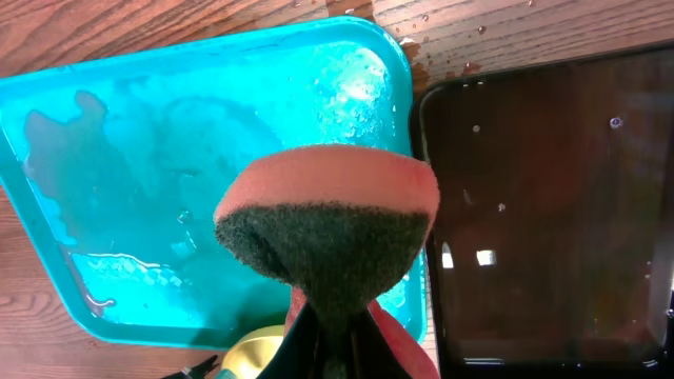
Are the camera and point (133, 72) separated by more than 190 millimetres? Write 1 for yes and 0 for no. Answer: 1
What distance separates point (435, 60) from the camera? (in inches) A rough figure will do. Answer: About 9 inches.
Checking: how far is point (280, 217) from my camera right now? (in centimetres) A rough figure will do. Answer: About 8 centimetres.
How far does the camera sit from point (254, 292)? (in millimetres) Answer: About 348 millimetres.
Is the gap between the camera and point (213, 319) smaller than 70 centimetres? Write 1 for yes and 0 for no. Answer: 1
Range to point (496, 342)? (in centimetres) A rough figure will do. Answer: About 31 centimetres.
